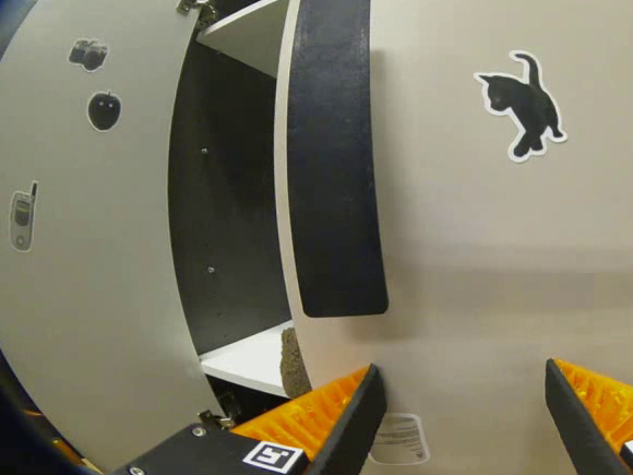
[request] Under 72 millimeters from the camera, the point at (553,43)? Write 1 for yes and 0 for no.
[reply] 0
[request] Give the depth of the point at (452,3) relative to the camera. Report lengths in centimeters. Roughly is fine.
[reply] Its depth is about 14 centimeters.
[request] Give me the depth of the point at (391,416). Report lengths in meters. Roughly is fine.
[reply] Roughly 0.16 meters.
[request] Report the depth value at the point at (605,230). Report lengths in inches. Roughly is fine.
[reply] 5 inches from the camera.
